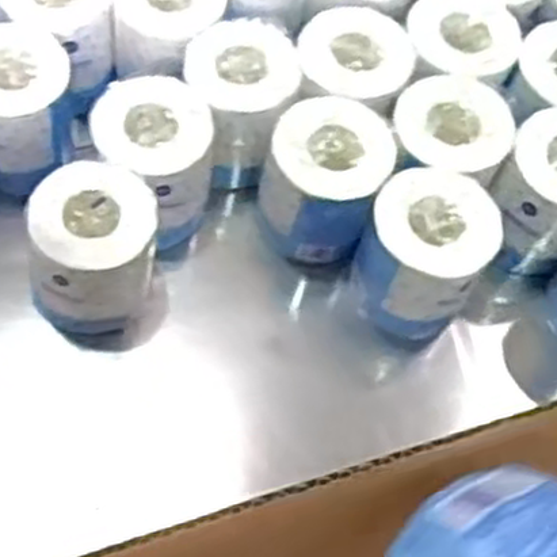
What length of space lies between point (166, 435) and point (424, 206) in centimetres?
34.1

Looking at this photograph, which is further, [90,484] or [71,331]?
[90,484]

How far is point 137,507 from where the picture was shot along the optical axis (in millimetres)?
918

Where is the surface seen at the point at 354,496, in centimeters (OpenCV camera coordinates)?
(3.2, 9.3, 41.3)

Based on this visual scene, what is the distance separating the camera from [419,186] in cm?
77.8

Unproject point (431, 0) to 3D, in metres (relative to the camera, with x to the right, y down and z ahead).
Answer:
(0.129, -0.238, 0.888)

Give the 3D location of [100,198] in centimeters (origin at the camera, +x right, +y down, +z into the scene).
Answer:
(-13.5, -6.0, 73.5)

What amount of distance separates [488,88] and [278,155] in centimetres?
19.3

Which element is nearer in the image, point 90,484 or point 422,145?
point 422,145

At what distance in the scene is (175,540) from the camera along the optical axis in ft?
1.273

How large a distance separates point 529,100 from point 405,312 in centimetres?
20.7

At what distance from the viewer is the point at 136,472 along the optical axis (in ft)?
3.023

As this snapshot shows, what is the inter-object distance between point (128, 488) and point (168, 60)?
1.308ft

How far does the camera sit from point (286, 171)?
0.778 metres

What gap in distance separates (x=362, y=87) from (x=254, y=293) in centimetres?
21.7

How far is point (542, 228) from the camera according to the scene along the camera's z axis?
0.824 meters

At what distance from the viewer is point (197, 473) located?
939 millimetres

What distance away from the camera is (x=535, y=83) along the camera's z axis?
0.859 metres

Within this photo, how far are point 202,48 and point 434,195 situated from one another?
0.750 feet

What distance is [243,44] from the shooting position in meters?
0.832
